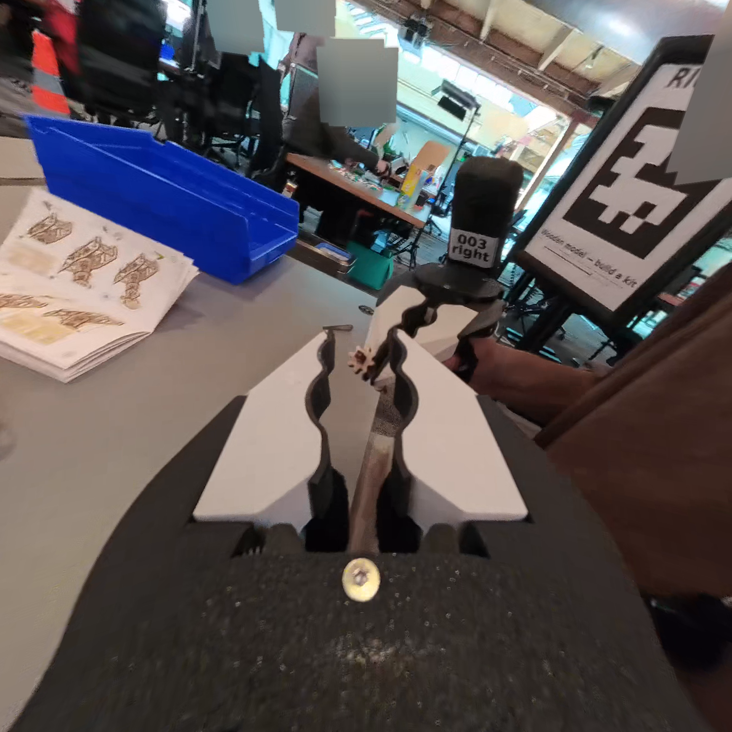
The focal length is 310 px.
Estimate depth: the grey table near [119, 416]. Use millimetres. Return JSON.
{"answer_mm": 237}
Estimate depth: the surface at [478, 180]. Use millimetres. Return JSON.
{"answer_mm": 210}
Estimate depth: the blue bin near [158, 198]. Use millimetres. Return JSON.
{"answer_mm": 389}
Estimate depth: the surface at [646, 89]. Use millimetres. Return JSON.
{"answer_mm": 412}
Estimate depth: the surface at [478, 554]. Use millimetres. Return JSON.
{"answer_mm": 62}
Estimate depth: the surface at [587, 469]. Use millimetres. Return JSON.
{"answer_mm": 244}
